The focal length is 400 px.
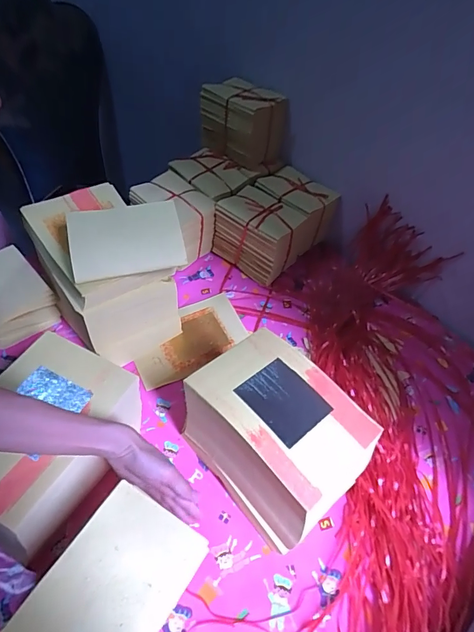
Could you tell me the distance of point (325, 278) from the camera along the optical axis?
881 mm

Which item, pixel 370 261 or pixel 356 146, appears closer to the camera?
pixel 370 261

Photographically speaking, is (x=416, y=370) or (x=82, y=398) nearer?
(x=82, y=398)

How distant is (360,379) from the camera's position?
0.723 metres

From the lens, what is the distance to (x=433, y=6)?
77.6 centimetres

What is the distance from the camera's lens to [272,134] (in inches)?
35.38

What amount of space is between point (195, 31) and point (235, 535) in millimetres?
871

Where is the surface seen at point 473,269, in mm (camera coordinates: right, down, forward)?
(440, -86, 747)

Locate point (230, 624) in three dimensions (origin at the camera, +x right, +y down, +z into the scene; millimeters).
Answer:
(-9, 393, 496)

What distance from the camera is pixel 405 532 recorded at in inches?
22.56

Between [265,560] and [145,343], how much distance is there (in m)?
0.395

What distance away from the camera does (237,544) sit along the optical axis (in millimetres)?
556

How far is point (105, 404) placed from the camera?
21.42 inches

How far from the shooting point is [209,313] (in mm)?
812

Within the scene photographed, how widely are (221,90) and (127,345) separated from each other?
0.589 metres

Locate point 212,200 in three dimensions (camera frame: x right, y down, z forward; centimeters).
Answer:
(-5.2, -24.4, 85.1)

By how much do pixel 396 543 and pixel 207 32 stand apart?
0.912 metres

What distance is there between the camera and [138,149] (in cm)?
149.9

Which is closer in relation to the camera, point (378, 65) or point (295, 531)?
point (295, 531)

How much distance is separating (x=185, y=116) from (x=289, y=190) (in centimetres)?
57.0

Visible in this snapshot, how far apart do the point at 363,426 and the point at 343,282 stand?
1.355 feet

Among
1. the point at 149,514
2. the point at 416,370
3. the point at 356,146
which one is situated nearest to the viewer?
the point at 149,514

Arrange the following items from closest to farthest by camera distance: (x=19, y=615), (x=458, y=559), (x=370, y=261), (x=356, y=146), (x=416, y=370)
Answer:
(x=19, y=615) < (x=458, y=559) < (x=416, y=370) < (x=370, y=261) < (x=356, y=146)
